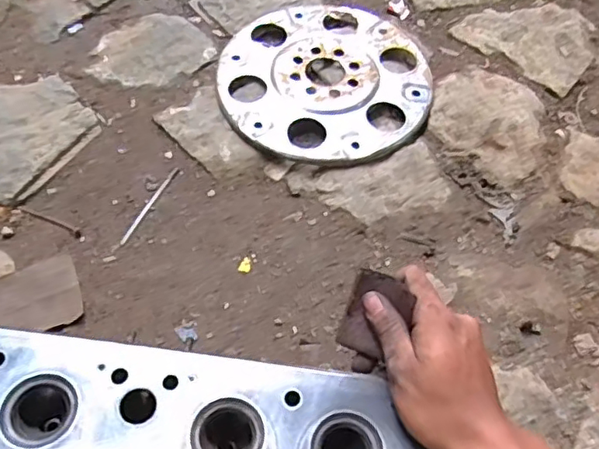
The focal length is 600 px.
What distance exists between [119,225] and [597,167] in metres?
0.558

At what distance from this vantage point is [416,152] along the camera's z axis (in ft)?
2.291

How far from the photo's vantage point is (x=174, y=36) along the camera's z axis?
76.8 centimetres

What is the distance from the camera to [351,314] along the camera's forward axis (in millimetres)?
455

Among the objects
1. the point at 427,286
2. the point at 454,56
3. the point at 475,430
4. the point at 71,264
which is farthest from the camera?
the point at 454,56

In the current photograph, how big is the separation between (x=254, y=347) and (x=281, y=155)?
0.221 metres

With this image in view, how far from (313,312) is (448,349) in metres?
0.216

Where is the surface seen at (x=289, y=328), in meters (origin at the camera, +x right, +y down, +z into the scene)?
(-0.010, 0.103, 0.596)

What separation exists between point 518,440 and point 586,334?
0.889ft

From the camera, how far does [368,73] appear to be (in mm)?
726

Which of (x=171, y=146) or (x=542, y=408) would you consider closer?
(x=542, y=408)

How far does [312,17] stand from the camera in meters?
0.779

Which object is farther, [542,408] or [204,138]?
[204,138]

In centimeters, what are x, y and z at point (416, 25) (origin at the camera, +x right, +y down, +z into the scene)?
(16.1, -27.4, 81.3)

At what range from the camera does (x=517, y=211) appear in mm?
672

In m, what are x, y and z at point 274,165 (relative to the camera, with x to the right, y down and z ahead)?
(-0.029, -0.068, 0.682)

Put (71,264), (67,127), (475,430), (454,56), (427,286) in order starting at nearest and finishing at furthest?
1. (475,430)
2. (427,286)
3. (71,264)
4. (67,127)
5. (454,56)

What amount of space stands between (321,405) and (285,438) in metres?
0.034

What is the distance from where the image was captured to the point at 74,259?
2.041ft

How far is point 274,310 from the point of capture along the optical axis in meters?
0.606

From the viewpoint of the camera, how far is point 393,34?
0.769 metres

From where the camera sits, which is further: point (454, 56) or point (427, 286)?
point (454, 56)

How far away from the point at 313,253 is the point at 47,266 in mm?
276
